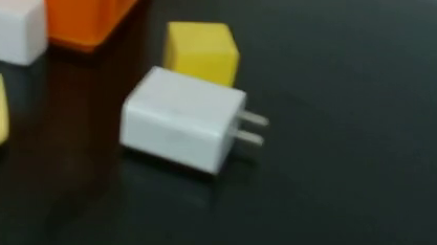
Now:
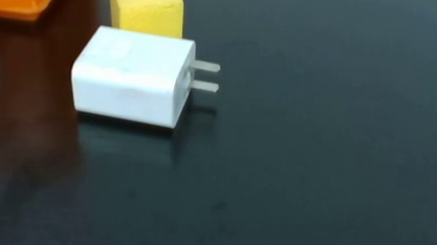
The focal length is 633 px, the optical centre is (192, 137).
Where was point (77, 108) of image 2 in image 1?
[123, 143]
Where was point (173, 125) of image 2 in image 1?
[215, 172]
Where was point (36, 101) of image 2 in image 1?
[84, 131]
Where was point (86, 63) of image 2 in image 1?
[139, 101]
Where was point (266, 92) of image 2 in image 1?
[309, 151]
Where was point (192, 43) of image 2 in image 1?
[243, 94]
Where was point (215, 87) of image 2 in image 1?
[260, 139]
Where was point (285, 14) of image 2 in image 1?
[333, 76]
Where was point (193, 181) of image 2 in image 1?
[230, 231]
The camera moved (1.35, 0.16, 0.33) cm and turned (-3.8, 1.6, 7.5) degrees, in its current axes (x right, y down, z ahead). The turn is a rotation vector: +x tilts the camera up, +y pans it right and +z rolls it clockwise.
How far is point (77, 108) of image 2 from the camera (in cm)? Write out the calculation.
In image 1: (123, 143)
Lens distortion: small
Without the rotation = (123, 143) rotated by (3.8, -1.6, -7.5) degrees = (104, 111)
Shift in x = 104 − 77 = 27 px
Pixels from centre = 104 − 192 = -88 px
Depth = (focal length × move right − pixels from centre × move ahead) ÷ shift = (633 × 1.35 − (-88) × 0.33) ÷ 27 = (854.55 − (-29.04)) ÷ 27 = 883.59 ÷ 27 = 32.7 cm
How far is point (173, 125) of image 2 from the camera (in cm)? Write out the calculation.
In image 1: (215, 172)
Lens distortion: small
Without the rotation = (215, 172) rotated by (3.8, -1.6, -7.5) degrees = (199, 128)
Shift in x = 199 − 173 = 26 px
Pixels from centre = 199 − 192 = 7 px
Depth = (focal length × move right − pixels from centre × move ahead) ÷ shift = (633 × 1.35 − 7 × 0.33) ÷ 26 = (854.55 − 2.31) ÷ 26 = 852.24 ÷ 26 = 32.8 cm
